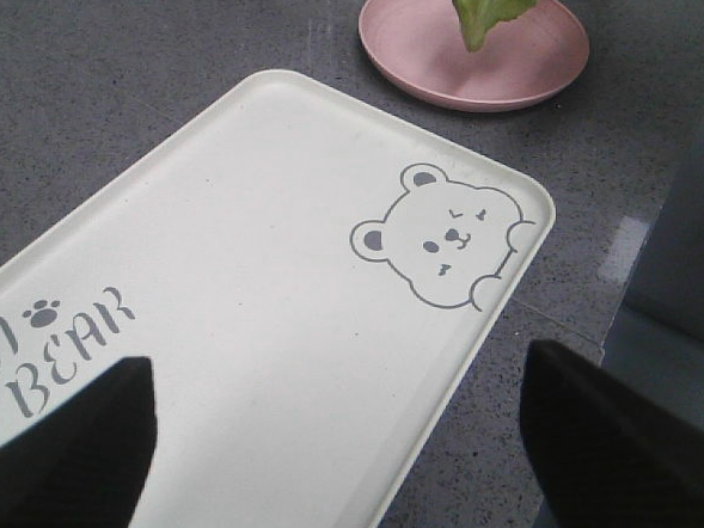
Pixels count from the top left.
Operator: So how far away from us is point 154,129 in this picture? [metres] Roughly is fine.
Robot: About 0.46 m.
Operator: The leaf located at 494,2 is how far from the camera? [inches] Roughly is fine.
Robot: That's 16 in.
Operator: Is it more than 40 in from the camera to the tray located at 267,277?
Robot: No
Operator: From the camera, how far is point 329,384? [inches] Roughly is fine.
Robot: Roughly 13 in.
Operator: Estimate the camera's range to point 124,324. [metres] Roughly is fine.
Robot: It's 0.35 m away.
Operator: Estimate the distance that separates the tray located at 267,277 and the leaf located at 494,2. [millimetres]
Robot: Approximately 251 mm.
